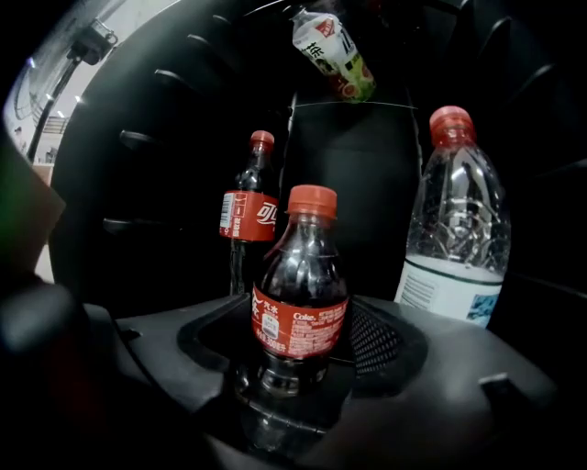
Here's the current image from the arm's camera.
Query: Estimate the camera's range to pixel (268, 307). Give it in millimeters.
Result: 66
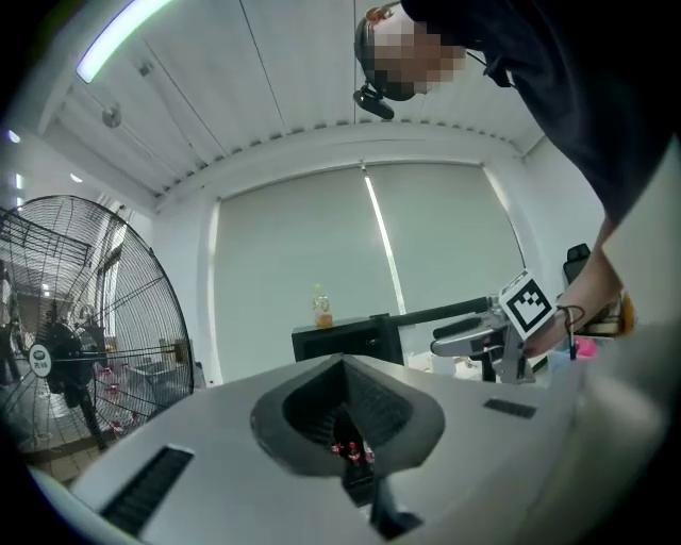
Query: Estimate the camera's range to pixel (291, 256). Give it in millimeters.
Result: 1498
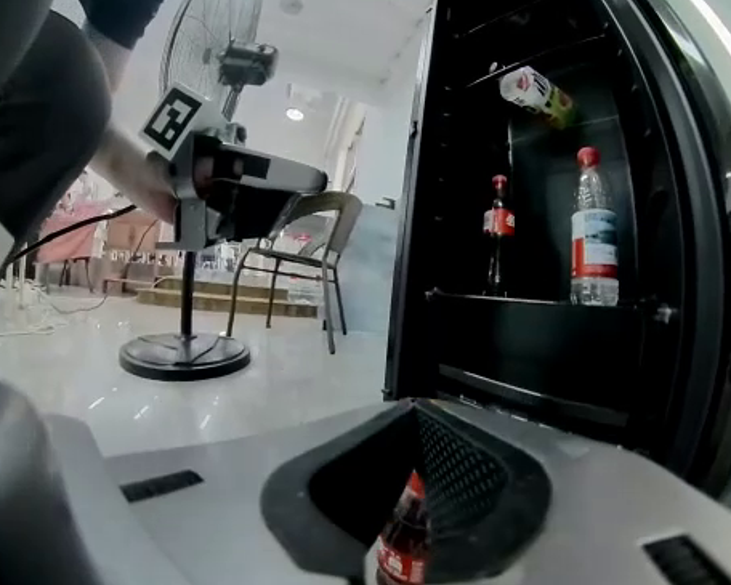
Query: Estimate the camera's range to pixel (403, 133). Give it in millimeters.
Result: 2116
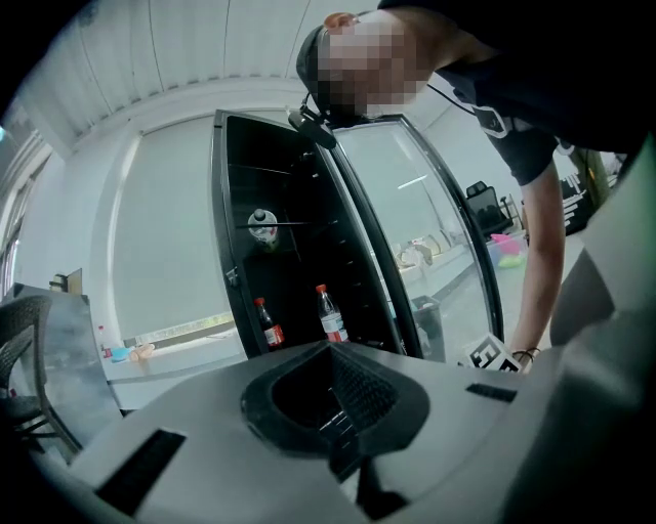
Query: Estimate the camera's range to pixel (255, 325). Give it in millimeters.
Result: 225
